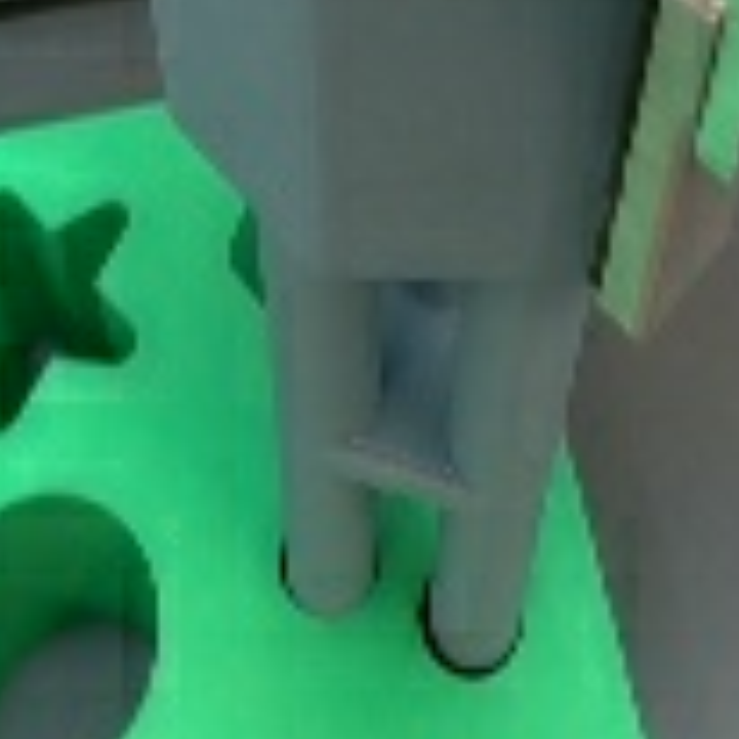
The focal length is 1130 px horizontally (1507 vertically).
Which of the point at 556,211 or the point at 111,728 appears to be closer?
the point at 556,211

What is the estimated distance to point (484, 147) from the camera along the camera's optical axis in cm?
18.1

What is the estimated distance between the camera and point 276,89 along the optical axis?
0.598ft

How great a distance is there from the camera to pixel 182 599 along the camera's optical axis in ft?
0.789

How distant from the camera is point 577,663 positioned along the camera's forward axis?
23.3 cm

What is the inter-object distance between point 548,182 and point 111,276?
13.1 centimetres

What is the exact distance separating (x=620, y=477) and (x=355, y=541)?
11.2 centimetres

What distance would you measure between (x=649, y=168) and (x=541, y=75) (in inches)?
0.77

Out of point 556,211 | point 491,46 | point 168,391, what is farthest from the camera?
point 168,391

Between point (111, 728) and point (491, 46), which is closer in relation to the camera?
point (491, 46)

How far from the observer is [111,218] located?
291 mm

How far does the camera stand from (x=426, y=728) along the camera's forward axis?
22.8 centimetres

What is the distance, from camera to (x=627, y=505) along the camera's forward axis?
12.00 inches

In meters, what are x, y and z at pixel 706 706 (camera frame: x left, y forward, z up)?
(-0.084, 0.281, -0.063)

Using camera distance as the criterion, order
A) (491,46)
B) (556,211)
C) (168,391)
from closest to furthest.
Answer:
(491,46)
(556,211)
(168,391)

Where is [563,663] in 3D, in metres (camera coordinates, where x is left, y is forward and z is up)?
(-0.040, 0.233, -0.045)

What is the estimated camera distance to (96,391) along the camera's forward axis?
26.3cm

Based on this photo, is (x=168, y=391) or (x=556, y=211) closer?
(x=556, y=211)

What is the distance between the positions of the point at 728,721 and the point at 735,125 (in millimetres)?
158

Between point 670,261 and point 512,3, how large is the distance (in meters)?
0.045

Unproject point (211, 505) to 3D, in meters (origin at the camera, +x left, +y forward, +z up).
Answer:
(0.035, 0.250, -0.022)

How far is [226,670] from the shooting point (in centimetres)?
23.4

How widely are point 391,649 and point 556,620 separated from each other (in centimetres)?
3.5
